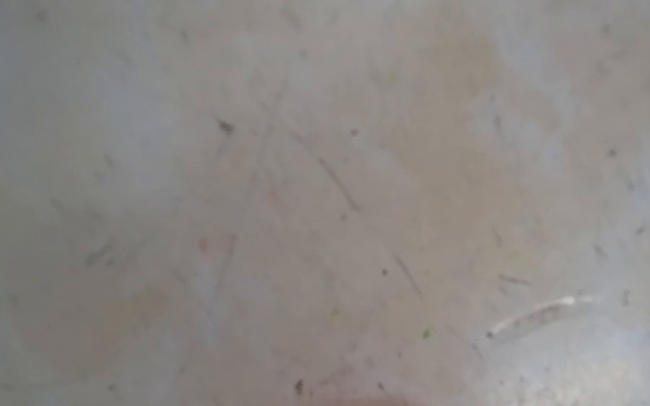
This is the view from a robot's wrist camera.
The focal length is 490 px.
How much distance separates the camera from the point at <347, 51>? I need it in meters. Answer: 0.068 meters from the camera.
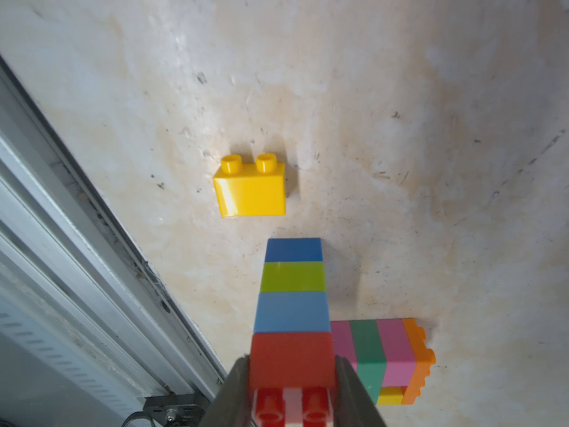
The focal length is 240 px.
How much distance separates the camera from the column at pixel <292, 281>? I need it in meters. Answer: 0.110 meters from the camera.
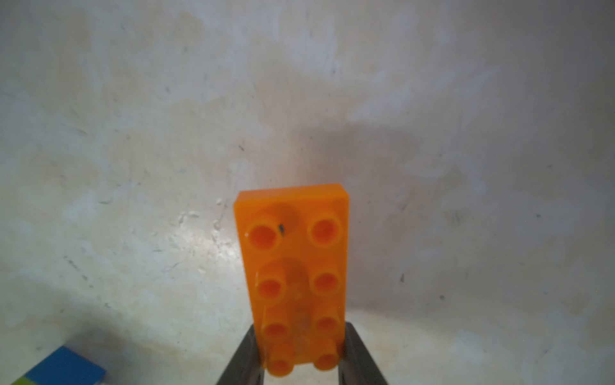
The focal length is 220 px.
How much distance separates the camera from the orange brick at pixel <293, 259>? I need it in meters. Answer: 0.066 meters from the camera.
